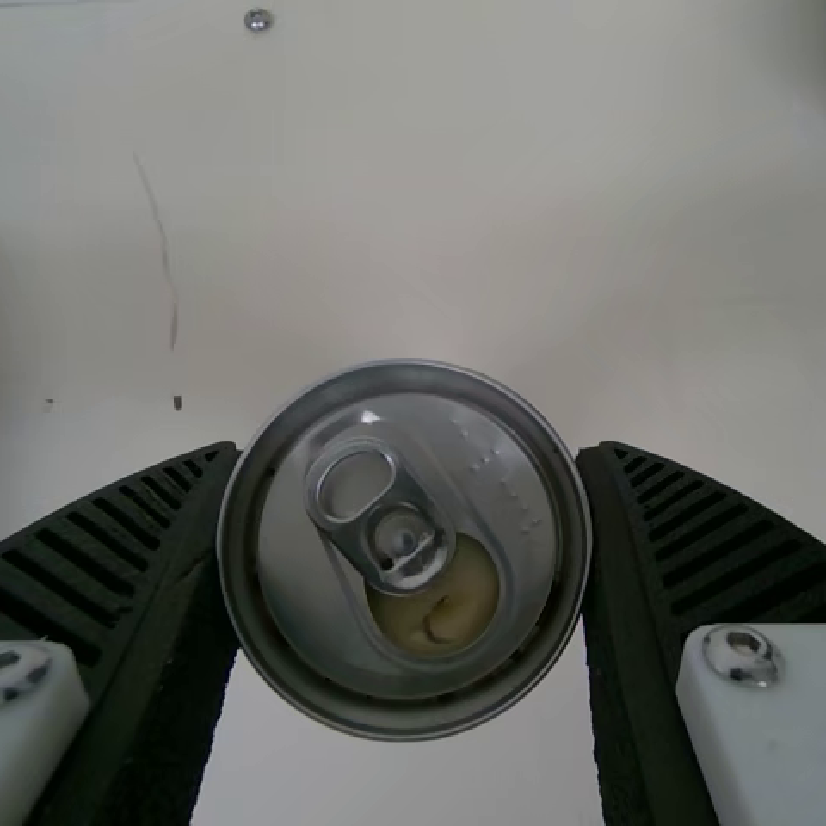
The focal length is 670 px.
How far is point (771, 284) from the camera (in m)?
0.33
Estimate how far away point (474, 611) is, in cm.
10.3
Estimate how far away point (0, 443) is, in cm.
29.6
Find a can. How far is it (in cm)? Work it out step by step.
Position in the image: (403, 523)
Endpoints: (371, 738), (434, 364)
Size in pixels = √((434 - 371)² + (738 - 364)²) = 379 px
Physical size ≈ 5.8 cm
Distance from the camera = focal length × physical size / size in pixels = 670 × 5.8 / 379 = 10.3 cm
